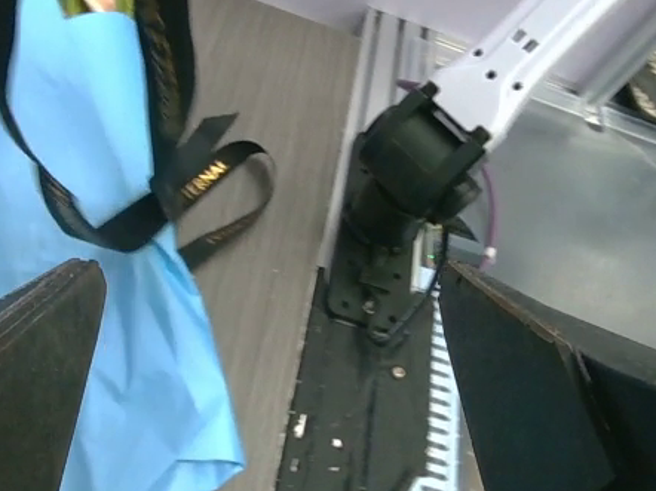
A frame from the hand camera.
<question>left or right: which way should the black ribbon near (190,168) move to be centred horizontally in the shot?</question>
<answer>right</answer>
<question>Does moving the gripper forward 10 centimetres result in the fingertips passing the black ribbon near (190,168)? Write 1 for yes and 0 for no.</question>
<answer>0</answer>
